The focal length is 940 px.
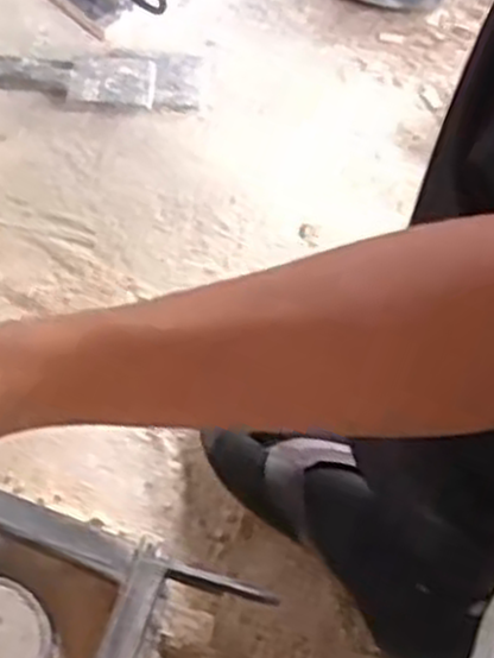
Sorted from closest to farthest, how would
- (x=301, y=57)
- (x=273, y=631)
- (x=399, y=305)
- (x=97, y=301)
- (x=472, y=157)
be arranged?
1. (x=399, y=305)
2. (x=472, y=157)
3. (x=273, y=631)
4. (x=97, y=301)
5. (x=301, y=57)

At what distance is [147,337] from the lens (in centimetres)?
35.2

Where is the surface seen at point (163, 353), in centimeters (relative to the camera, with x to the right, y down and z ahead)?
(-3.1, 0.9, 35.2)

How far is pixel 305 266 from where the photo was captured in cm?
36.8

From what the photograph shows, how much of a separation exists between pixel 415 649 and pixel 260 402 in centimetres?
33.9

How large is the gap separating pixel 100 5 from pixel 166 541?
509 mm

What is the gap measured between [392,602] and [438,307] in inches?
12.68

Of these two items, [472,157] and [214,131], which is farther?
[214,131]

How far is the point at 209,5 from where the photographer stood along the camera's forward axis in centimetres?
94.3

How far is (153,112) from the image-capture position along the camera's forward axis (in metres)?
0.877

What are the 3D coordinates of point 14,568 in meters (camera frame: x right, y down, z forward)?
(-0.148, 0.152, 0.604)

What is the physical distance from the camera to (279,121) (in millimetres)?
886

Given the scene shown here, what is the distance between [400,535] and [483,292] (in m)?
0.275

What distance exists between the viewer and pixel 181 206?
84.2 centimetres

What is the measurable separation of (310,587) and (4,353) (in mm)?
418

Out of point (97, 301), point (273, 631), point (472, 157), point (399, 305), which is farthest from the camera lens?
point (97, 301)

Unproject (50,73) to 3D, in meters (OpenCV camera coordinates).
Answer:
(-0.185, -0.241, 0.875)

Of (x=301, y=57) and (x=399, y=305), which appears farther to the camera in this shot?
(x=301, y=57)

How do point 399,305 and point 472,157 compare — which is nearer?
point 399,305

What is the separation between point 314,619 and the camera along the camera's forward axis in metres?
0.693

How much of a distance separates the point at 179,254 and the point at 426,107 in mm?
294

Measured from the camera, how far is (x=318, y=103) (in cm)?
90.3

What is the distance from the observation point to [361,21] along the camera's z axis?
0.973 metres
